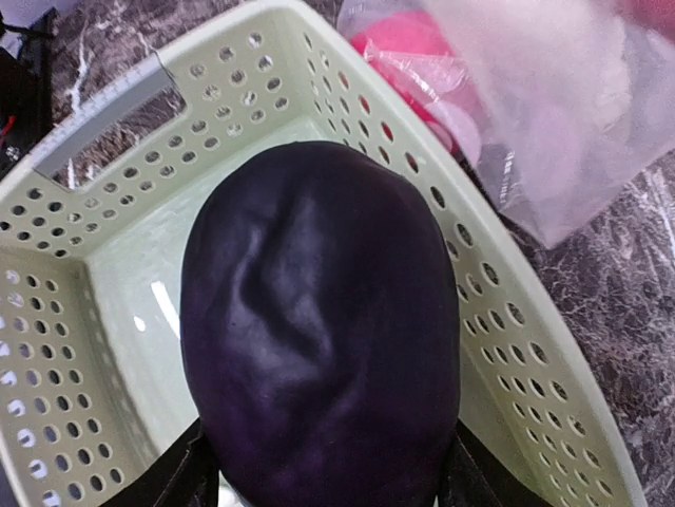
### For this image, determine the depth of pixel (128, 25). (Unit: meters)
The camera is 0.271 m from pixel (128, 25).

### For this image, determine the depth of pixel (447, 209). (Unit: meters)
The camera is 0.109 m from pixel (447, 209).

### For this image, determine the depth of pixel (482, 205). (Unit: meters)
The camera is 0.096 m from pixel (482, 205).

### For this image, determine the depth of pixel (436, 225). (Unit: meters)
The camera is 0.081 m from pixel (436, 225).

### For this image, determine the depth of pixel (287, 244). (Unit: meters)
The camera is 0.063 m from pixel (287, 244).

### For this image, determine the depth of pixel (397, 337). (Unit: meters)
The camera is 0.064 m from pixel (397, 337).

